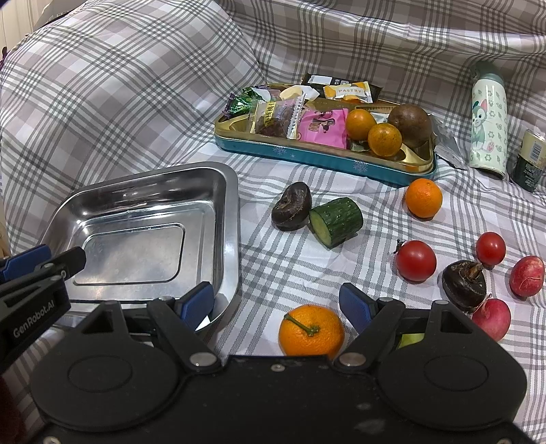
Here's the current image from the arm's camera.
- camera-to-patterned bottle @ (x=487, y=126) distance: 0.254 m
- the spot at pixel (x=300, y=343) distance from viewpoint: 0.140 m
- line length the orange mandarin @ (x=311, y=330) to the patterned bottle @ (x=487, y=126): 0.364 m
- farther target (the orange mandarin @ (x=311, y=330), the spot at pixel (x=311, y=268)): the spot at pixel (x=311, y=268)
